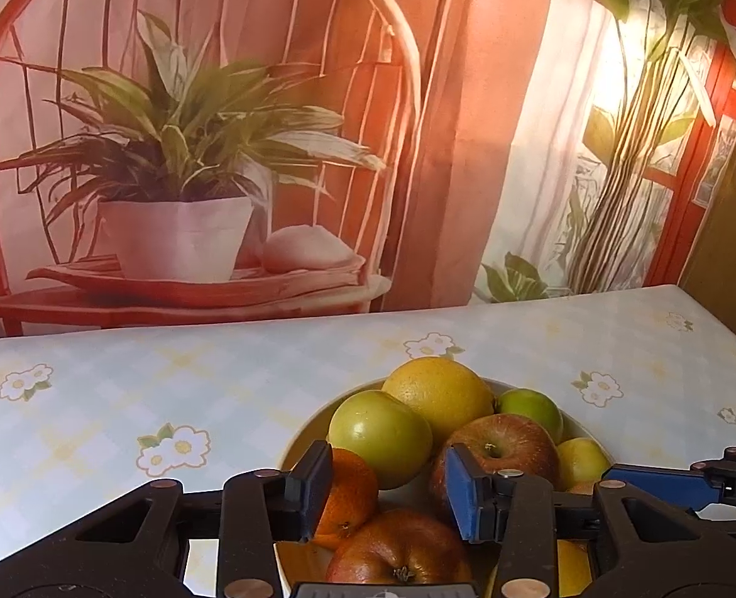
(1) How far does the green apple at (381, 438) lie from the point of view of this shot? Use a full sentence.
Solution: In this image, the depth of the green apple at (381, 438) is roughly 19.2 centimeters.
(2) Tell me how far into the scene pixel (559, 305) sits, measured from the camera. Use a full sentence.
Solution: The photo places pixel (559, 305) at a depth of 43.9 centimeters.
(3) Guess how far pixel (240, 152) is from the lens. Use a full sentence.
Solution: From where the picture was taken, pixel (240, 152) is about 37.1 centimeters away.
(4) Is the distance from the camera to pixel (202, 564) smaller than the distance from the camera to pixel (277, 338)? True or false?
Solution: True
